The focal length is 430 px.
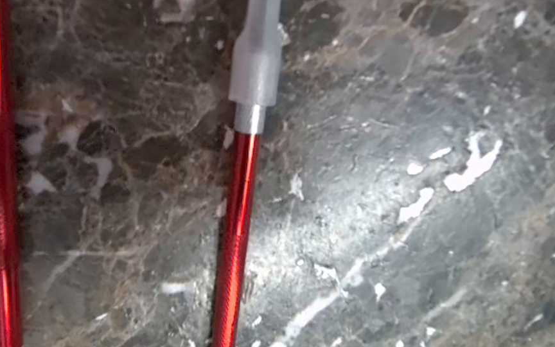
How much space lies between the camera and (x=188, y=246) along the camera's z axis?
132mm

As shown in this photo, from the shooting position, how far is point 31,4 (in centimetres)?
10.5

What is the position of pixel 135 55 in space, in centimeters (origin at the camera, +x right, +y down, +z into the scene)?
(-3.8, -2.9, 11.3)

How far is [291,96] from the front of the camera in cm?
12.3

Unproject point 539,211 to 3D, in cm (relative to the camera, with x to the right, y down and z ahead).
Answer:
(8.8, 1.2, 15.0)

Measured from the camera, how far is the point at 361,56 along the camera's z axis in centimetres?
12.4

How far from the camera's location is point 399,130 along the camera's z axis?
0.133 meters

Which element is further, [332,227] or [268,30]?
[332,227]

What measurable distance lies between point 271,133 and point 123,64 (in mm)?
44

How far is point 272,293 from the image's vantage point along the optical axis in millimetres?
142

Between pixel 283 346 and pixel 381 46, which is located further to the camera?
pixel 283 346

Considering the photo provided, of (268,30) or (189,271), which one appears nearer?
(268,30)

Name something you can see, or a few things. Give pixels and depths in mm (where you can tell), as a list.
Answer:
- clear protective cap [259, 26]
- red carving knife [234, 261]: 129 mm

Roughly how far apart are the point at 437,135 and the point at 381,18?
0.038 m

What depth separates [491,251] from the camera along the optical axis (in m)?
0.152

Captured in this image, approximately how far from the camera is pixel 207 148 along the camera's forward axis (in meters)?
0.124

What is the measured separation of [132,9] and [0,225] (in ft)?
0.211

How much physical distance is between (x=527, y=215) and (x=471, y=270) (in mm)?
25
